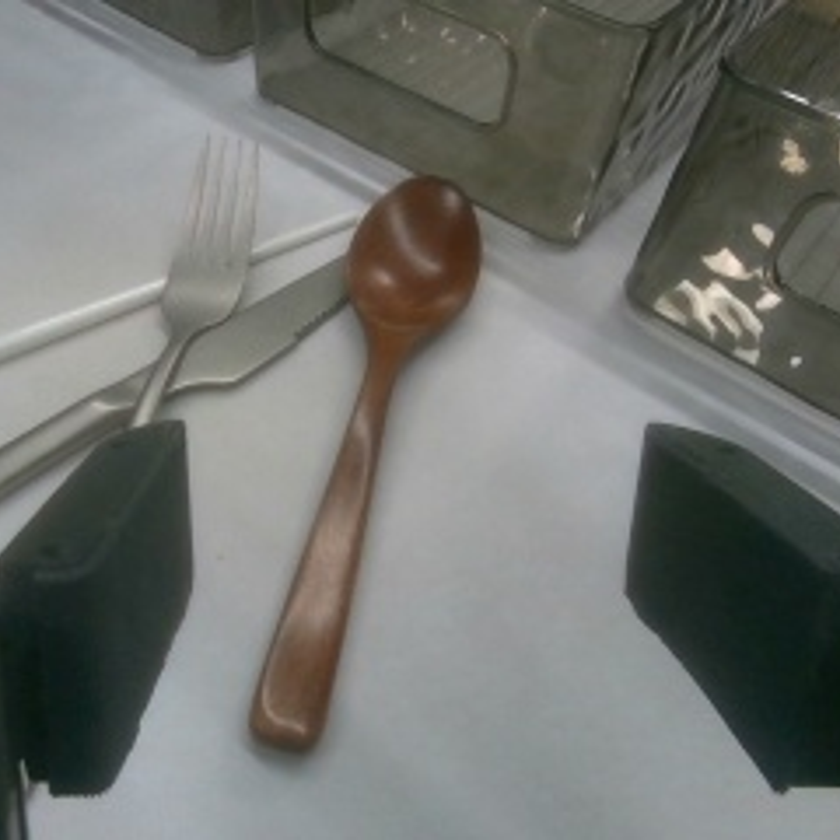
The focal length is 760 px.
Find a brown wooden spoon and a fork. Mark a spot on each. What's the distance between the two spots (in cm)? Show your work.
Brown wooden spoon: pixel (418, 239), depth ≈ 23.1 cm
Fork: pixel (204, 274), depth ≈ 23.9 cm
Gap across the image ≈ 6.7 cm
Depth gap = 23.9 - 23.1 = 0.8 cm
Straight-line distance = √(gap across the image² + depth gap²) = √(6.7² + 0.8²) = 6.7 cm
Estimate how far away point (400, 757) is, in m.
0.160
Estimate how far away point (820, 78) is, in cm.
33.6
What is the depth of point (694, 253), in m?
0.215
